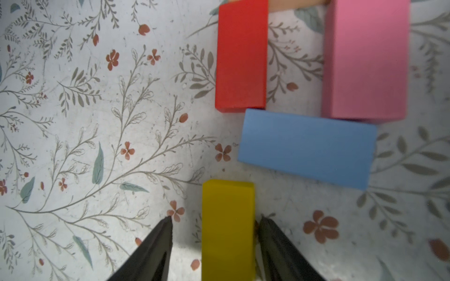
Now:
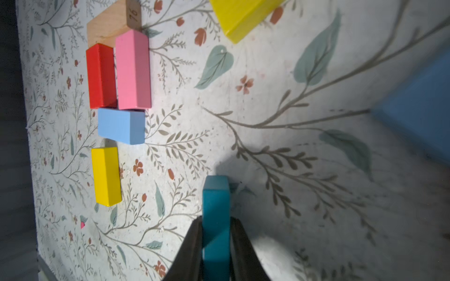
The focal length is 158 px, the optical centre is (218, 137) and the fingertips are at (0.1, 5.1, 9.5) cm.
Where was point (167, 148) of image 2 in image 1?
[430, 199]
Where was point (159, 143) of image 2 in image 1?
[402, 187]
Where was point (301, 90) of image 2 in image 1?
out of view
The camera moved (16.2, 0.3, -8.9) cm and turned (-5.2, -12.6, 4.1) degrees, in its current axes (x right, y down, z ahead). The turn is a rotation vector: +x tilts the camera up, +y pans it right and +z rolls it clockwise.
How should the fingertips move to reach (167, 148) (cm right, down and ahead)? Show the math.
In image 1: (430, 199)
Lens distortion: small
Corrected for the turn = (430, 199) rotated by (5.2, 12.6, -4.1) degrees = (565, 184)
Disparity in x = 565 - 167 = 398 px
Pixels from centre = 565 - 218 = 347 px
Depth = (focal length · move right - pixels from centre · move ahead) / disparity = (158 · 16.2 - 347 · (-8.9)) / 398 = (2559.6 - (-3088.3)) / 398 = 5647.9 / 398 = 14.2 cm
Right of the camera = (x - centre x) · depth / focal length = (167 - 218) · 14.2 / 158 = -4.6 cm
Down from the camera = (y - centre y) · depth / focal length = (148 - 137) · 14.2 / 158 = 1.0 cm
Offset = (right, down, depth) - fingertips = (-4.6, 1.0, 14.2) - (0.1, 5.1, 9.5) = (-4.7, -4.1, 4.7) cm
Is that point where the fingertips would close? no
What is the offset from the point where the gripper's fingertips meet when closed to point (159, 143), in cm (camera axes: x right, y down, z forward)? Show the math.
In image 1: (402, 187)
Lens distortion: small
Corrected for the turn = (402, 187) rotated by (5.2, 12.6, -4.1) degrees = (511, 168)
Disparity in x = 511 - 159 = 352 px
Pixels from centre = 511 - 218 = 293 px
Depth = (focal length · move right - pixels from centre · move ahead) / disparity = (158 · 16.2 - 293 · (-8.9)) / 352 = (2559.6 - (-2607.7)) / 352 = 5167.3 / 352 = 14.7 cm
Right of the camera = (x - centre x) · depth / focal length = (159 - 218) · 14.7 / 158 = -5.5 cm
Down from the camera = (y - centre y) · depth / focal length = (143 - 137) · 14.7 / 158 = 0.6 cm
Offset = (right, down, depth) - fingertips = (-5.5, 0.6, 14.7) - (0.1, 5.1, 9.5) = (-5.6, -4.5, 5.2) cm
Is that point where the fingertips would close? no
